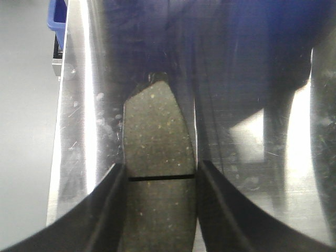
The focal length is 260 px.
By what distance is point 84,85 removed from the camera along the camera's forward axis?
11.25 inches

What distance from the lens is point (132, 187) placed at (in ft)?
0.374

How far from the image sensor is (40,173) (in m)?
1.002

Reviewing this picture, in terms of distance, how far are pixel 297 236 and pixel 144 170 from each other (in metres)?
0.066

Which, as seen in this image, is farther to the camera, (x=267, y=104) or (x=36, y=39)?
(x=36, y=39)

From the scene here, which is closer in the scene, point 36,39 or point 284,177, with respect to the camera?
point 284,177

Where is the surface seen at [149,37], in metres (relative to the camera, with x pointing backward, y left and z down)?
(-0.325, 0.016, -0.099)

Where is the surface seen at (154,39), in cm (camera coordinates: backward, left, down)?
(-32.4, 1.0, -9.6)

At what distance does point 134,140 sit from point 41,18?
1.348m

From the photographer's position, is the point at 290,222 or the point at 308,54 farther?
the point at 308,54

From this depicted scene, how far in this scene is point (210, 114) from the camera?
27.9 centimetres

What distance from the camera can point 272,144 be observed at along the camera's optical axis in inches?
10.42

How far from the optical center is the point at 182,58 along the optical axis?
12.31 inches

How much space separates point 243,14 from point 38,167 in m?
0.951

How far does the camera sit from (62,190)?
0.243 m

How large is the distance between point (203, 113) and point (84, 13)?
7.94 inches

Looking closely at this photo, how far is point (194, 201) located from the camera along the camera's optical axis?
0.377 ft
